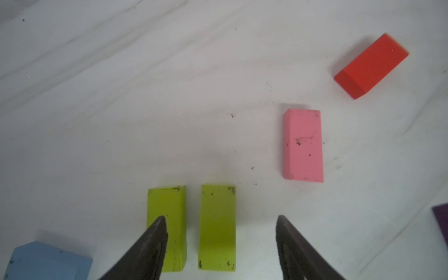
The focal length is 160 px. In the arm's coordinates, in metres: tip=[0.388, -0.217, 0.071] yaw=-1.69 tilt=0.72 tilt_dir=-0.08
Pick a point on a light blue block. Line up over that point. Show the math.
Light blue block: at (46, 262)
Spot straight below the gripper: (222, 213)
Error right in the image ≈ -0.145 m
Error up in the image ≈ -0.034 m
Image right, in the arm's axes = (cos(yaw), sin(yaw)) = (cos(-1.69), sin(-1.69)) = (-0.119, -0.993)
Image up, in the arm's axes = (-sin(yaw), cos(yaw)) = (0.993, -0.119)
Move = error right × image right + error up × image up = -0.145 × (-0.119, -0.993) + (-0.034) × (0.993, -0.119) = (-0.017, 0.148) m
New position = tip + move = (0.388, -0.217) + (-0.017, 0.148) = (0.371, -0.069) m
Length of the move = √((-0.017)² + 0.148²) = 0.149 m
Lined up already (within 0.02 m)? 0.149 ≥ 0.02, so no
